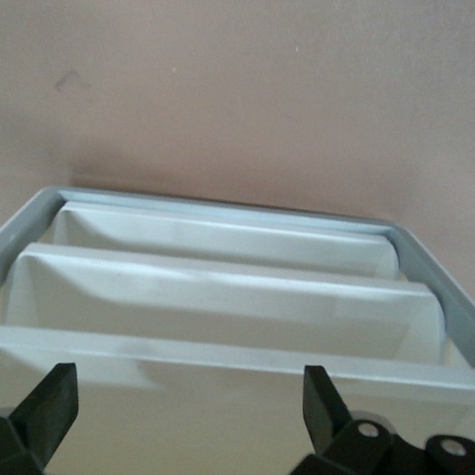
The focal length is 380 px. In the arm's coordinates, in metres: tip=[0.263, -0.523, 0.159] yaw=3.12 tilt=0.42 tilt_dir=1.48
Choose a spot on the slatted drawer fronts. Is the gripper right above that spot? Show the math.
Slatted drawer fronts: pixel (222, 297)
Where the gripper would land: (192, 372)
Offset right in the picture: about 0.013 m
Offset up in the picture: about -0.013 m, ignoring height (the point only appears above the landing spot because of the viewpoint)
Picture right, in the arm's axes = (cos(yaw), sin(yaw)) = (cos(3.12), sin(3.12)) = (-1.000, 0.022)
Picture up, in the arm's axes = (-sin(yaw), cos(yaw)) = (-0.022, -1.000)
Move = offset right * picture right + offset up * picture up = 0.013 * (-1.000, 0.022) + (-0.013) * (-0.022, -1.000) = (-0.013, 0.013) m
New position = tip + move = (0.263, -0.523) + (-0.013, 0.013) = (0.250, -0.510) m
Distance to move = sqrt((-0.013)^2 + 0.013^2) = 0.018 m
Lined up (within 0.02 m)? 0.018 < 0.02, so yes
